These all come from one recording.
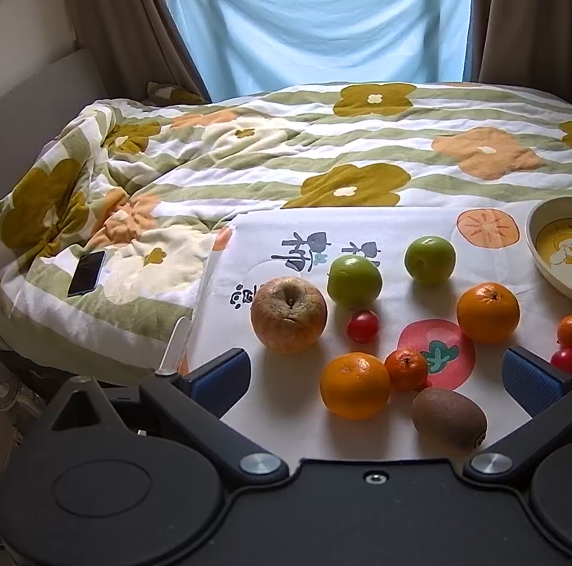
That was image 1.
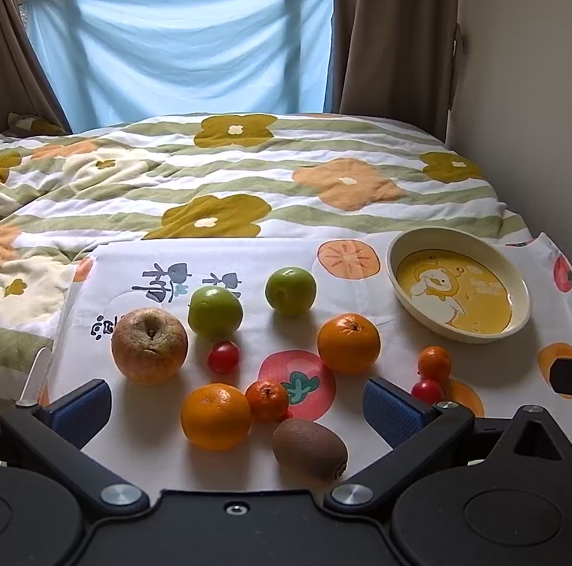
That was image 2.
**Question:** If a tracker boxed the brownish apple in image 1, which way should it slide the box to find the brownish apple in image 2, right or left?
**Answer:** left

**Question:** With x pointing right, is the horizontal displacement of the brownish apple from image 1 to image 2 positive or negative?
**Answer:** negative

